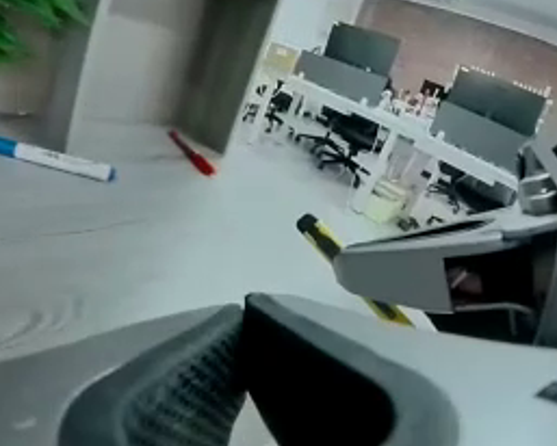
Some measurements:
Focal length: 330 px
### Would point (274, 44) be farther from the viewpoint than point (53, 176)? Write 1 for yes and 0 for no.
1

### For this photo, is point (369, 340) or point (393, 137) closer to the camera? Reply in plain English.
Point (369, 340) is the nearer one.

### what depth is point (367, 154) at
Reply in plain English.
3.3 meters from the camera.

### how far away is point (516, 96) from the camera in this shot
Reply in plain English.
About 1.8 meters from the camera.

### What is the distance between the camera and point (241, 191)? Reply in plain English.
Somewhere near 0.4 meters.

